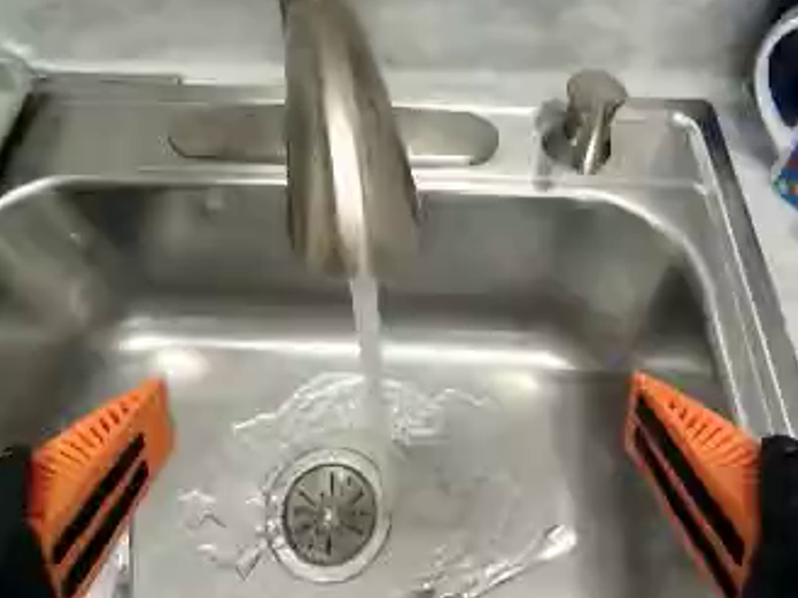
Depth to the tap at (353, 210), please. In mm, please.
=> Depth: 201 mm.
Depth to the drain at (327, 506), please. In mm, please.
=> Depth: 503 mm.
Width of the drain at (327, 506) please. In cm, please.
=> That'd be about 9.7 cm.
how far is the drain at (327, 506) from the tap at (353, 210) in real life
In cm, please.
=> Best guess: 38.4 cm.
